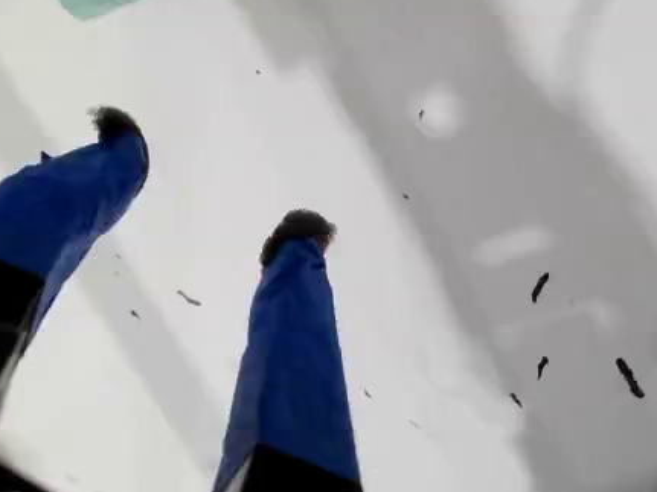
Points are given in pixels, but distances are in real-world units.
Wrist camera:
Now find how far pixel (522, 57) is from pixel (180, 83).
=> About 106 mm.
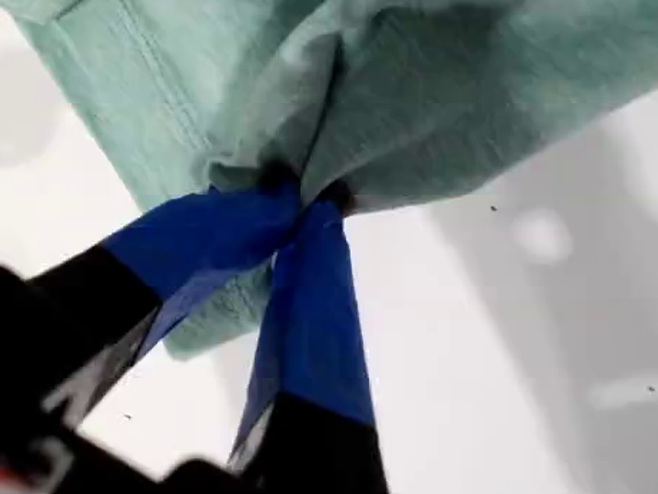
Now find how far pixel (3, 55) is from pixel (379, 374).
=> About 186 mm.
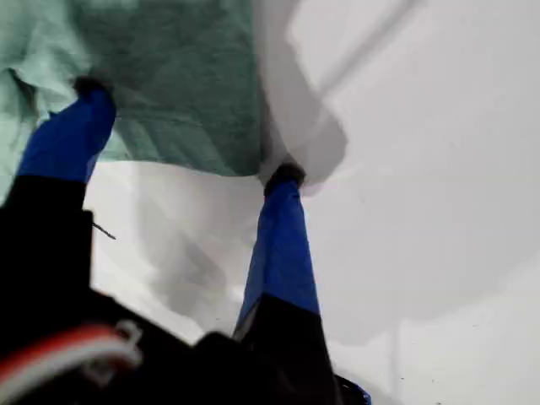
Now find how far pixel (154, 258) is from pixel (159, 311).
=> About 60 mm.
